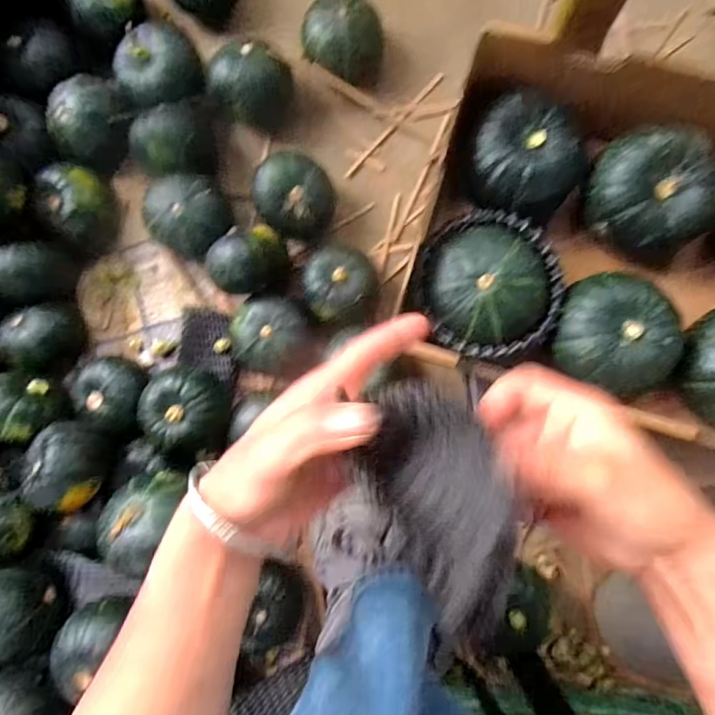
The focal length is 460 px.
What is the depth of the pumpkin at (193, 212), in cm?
52.4
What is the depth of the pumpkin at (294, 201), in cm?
51.6
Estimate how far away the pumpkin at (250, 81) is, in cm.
53.1
